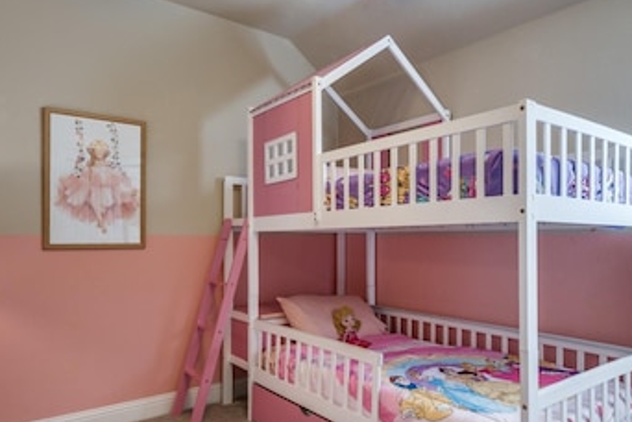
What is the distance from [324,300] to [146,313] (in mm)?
1112

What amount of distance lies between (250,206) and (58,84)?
1234 mm

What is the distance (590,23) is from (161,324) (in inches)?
116

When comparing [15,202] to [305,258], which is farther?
[305,258]

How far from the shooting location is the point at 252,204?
9.62ft

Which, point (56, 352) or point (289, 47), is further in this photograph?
point (289, 47)

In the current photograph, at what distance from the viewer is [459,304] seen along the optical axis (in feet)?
9.78

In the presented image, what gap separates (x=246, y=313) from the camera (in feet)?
10.3

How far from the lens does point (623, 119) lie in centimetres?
230

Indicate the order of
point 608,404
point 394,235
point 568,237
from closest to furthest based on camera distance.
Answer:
point 608,404
point 568,237
point 394,235

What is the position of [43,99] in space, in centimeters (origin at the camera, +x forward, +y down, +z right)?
(280, -59, -147)

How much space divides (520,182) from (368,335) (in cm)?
179

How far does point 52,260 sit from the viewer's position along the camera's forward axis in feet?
9.06

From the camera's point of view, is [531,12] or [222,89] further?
[222,89]

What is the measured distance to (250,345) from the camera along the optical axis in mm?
2904

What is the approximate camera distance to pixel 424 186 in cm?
201

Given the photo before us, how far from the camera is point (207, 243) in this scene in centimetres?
329

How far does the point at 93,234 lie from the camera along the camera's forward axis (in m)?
2.88

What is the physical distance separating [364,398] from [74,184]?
2005 millimetres

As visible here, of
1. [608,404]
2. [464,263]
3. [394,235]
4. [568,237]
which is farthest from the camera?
[394,235]

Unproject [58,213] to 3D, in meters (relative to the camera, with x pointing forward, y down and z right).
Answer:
(2.78, 0.03, -1.41)

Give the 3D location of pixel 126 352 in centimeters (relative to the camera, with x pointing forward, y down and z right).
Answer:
(294, 87, -113)

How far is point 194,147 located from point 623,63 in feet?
8.17
